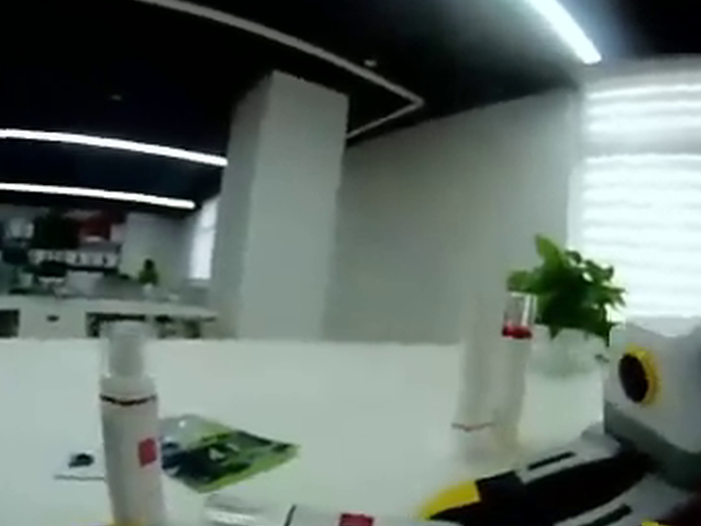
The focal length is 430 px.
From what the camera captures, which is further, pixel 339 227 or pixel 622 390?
pixel 339 227

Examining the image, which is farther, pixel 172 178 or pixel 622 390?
pixel 172 178

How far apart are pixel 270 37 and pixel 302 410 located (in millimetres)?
2832

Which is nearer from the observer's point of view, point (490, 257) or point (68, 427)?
point (68, 427)

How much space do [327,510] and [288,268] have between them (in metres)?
2.891

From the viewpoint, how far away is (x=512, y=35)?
2.601 meters

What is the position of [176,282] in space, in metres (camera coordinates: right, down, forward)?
(-2.301, 0.187, 5.387)

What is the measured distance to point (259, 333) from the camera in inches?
113.10

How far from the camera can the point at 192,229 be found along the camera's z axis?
5.546 metres

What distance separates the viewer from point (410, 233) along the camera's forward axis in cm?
354.2

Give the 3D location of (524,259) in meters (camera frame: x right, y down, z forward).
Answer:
(1.147, -0.047, 2.706)

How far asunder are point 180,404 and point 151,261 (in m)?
5.342

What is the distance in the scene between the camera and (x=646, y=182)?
83.92 inches

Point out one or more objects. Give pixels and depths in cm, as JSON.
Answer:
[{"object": "green card", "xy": [217, 449], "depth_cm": 33.9}, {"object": "potted plant", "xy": [569, 282], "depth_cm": 104.1}, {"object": "red label", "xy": [145, 451], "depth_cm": 19.9}]

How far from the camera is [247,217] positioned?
288.8 cm

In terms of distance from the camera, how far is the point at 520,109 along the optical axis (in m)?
2.880

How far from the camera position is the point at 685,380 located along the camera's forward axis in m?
0.131

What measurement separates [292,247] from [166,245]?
3.094 m
